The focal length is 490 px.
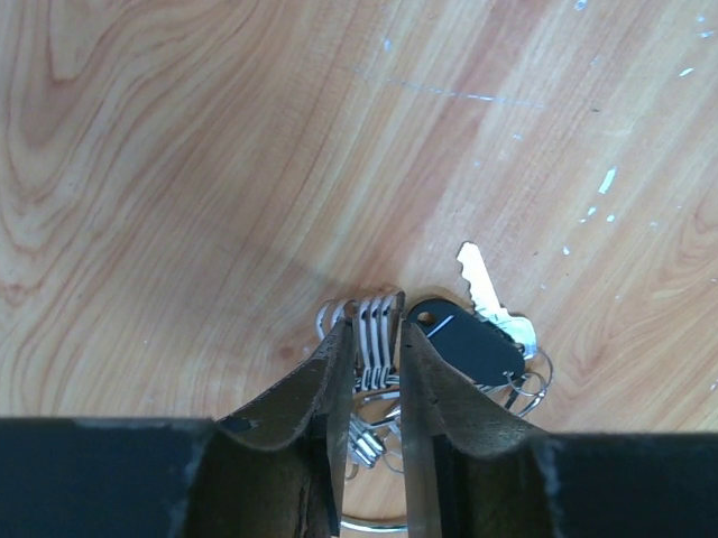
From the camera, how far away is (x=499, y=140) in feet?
0.49

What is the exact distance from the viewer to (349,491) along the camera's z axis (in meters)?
0.21

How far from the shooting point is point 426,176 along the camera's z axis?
0.504ft

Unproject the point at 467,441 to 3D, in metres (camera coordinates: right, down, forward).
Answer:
(0.015, 0.024, 0.068)

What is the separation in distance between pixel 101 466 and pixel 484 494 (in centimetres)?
3.1

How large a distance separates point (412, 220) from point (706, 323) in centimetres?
12.1

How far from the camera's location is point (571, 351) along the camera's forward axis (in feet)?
0.59

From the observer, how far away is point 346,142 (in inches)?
5.88

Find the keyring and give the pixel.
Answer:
[374, 336]

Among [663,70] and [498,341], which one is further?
[498,341]

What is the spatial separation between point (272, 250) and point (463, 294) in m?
0.07

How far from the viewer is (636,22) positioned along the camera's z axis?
0.14 metres

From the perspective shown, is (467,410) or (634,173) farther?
(634,173)

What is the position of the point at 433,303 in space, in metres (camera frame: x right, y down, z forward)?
(0.026, 0.012, 0.166)

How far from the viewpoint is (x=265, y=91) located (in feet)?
0.47

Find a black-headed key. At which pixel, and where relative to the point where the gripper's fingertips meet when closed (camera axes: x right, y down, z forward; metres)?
(469, 342), offset (0.034, 0.007, 0.023)

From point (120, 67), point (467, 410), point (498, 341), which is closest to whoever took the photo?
point (467, 410)

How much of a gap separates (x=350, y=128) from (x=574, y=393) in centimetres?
13.4

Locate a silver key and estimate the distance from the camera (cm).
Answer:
(482, 286), 16.8 cm

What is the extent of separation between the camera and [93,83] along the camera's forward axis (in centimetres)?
14.2
